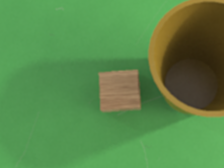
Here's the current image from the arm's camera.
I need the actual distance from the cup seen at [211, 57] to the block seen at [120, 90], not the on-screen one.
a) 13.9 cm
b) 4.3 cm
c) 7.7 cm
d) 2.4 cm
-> c
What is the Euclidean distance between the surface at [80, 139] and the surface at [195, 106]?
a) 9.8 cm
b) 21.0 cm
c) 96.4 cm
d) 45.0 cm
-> a
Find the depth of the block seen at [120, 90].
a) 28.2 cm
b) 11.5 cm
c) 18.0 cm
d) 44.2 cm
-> a
